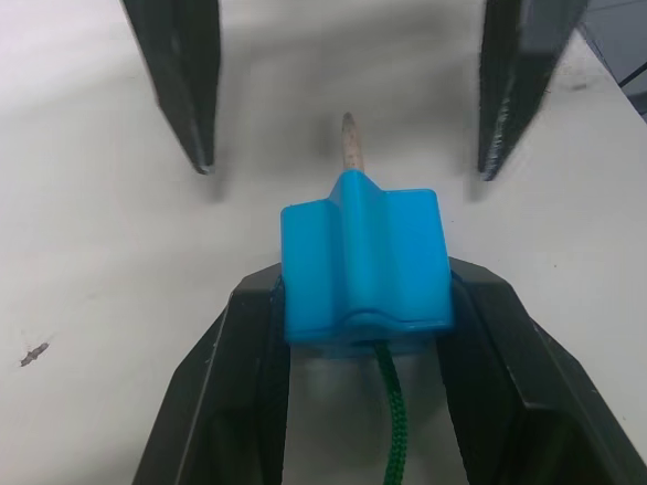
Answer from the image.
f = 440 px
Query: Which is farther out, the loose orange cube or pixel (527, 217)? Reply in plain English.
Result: I can't find the loose orange cube in this picture.
Query: The blue cube — depth, in centimeters? Reply in plain English.
Result: Seen from the camera, the blue cube lies at a depth of 7.4 centimeters.
Query: Would pixel (129, 337) be more than 30 centimeters from the camera in this shot?
Result: nope
